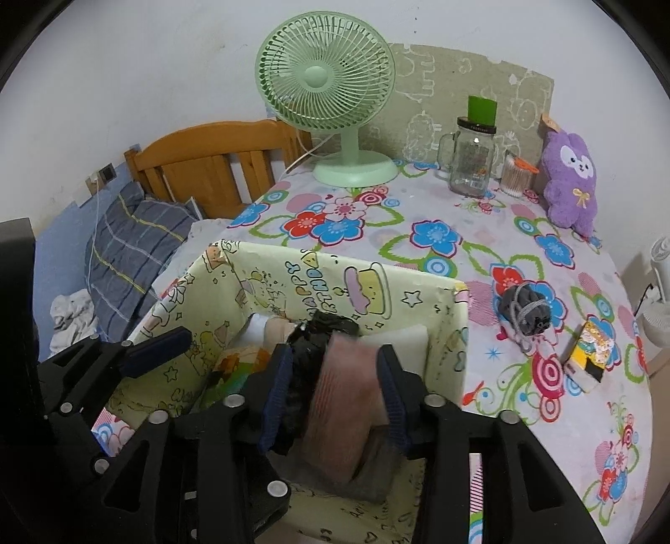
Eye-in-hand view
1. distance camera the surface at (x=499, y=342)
8.5 inches
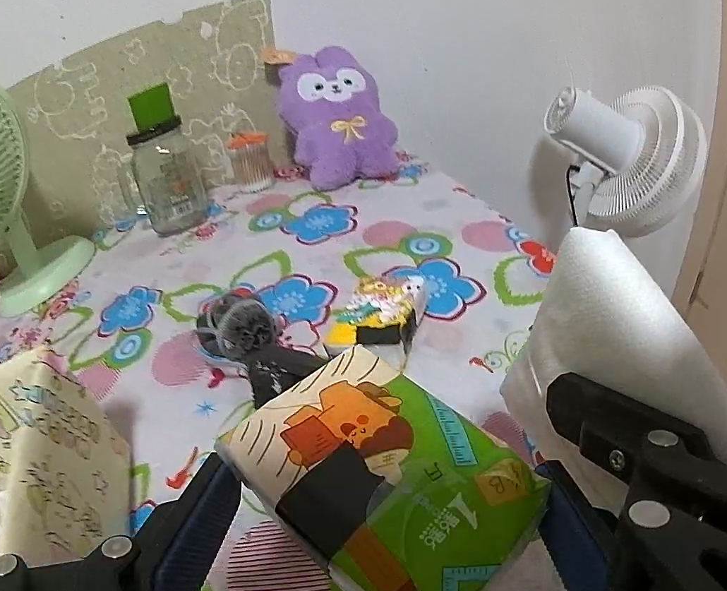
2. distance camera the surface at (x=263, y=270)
16.0 inches
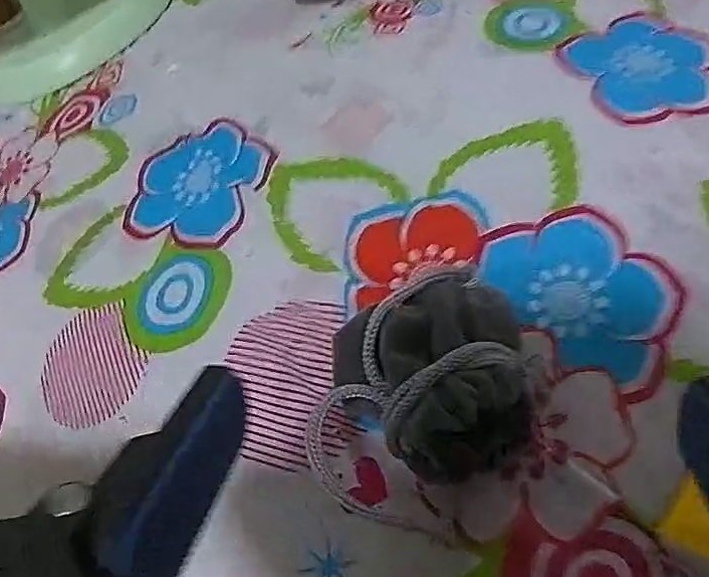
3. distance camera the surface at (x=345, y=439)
7.5 inches
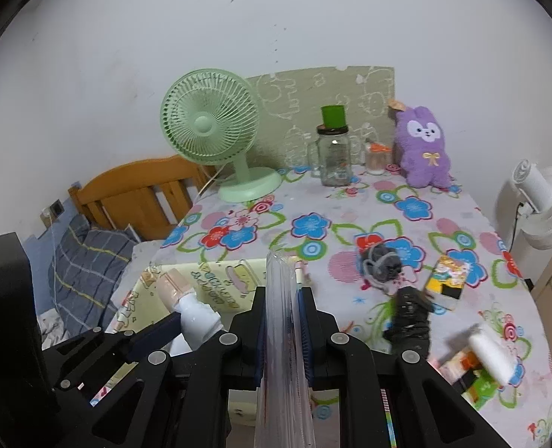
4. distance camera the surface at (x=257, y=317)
3.5 inches
